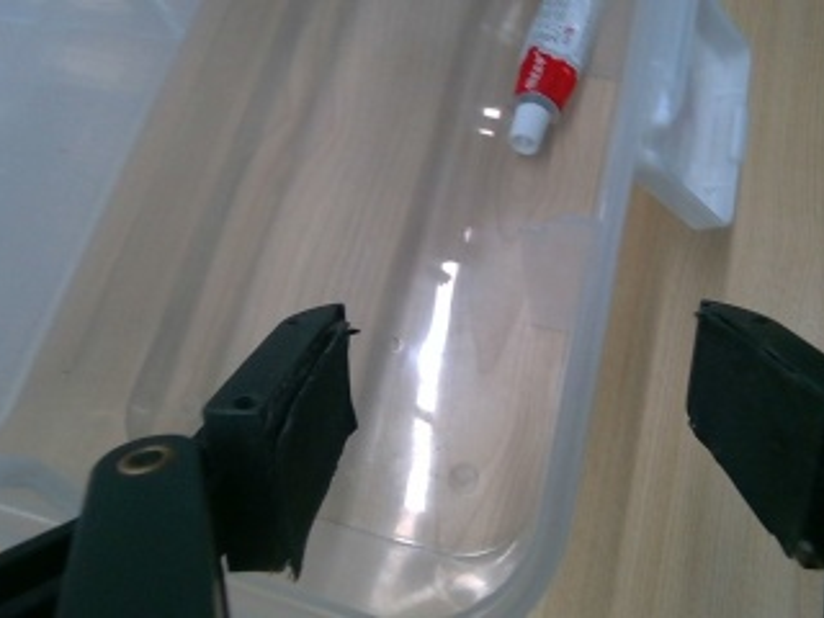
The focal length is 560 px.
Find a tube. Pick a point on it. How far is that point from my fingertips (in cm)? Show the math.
Where the fingertips would meet: at (511, 346), depth ≈ 11.4 cm
Tube: at (565, 27), depth ≈ 24.4 cm
Forward = object depth - fingertip depth = 24.4 - 11.4 = 13.0 cm
Right of the fingertips ≈ 3.5 cm
Down from the fingertips ≈ -13.1 cm
Distance = sqrt(forward^2 + right^2 + down^2) = sqrt(13.0^2 + 3.5^2 + (-13.1)^2) = 18.8 cm
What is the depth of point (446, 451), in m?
0.219
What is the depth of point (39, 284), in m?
0.266
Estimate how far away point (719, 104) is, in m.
0.225
